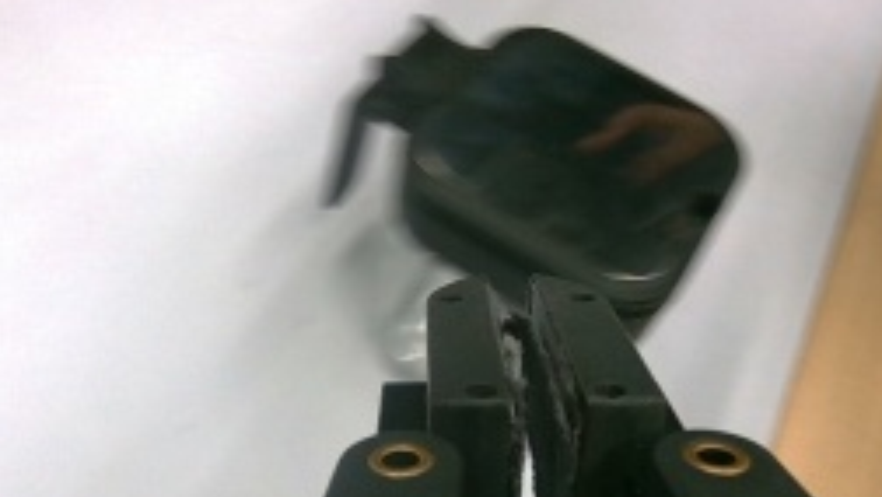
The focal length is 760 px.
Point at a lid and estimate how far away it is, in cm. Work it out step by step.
Location: (561, 159)
Opposite edges: (375, 77), (696, 250)
Size in the image = √((696 - 375)² + (250 - 77)²) = 365 px
True size ≈ 9.0 cm
Depth = focal length · true size / size in the image = 760 · 9.0 / 365 = 18.7 cm
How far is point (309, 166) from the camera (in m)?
0.28
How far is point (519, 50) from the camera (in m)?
0.20
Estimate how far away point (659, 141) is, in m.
0.19
